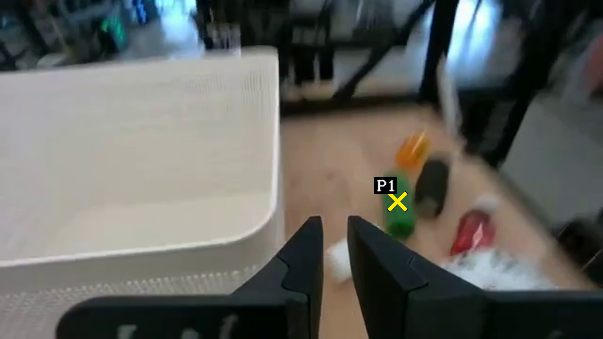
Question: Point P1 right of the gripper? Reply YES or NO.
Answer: YES

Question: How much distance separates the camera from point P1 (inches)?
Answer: 15.6 in

